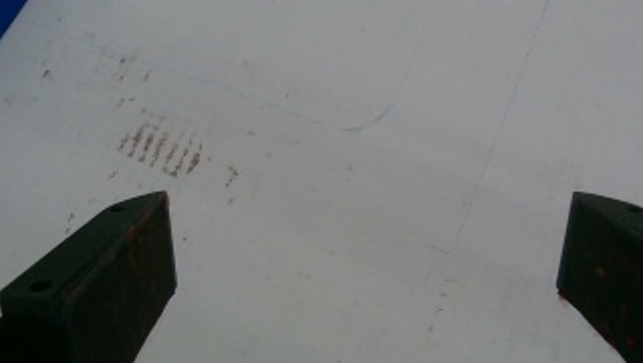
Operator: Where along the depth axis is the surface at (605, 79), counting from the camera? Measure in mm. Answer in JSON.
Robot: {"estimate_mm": 270}
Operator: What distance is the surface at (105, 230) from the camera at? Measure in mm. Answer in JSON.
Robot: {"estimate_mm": 77}
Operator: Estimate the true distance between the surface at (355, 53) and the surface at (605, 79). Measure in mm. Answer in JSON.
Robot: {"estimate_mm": 160}
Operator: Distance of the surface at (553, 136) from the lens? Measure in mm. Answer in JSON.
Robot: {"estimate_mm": 264}
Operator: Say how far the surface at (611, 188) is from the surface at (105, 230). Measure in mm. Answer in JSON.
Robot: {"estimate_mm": 265}
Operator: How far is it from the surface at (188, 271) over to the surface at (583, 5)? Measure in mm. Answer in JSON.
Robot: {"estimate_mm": 313}
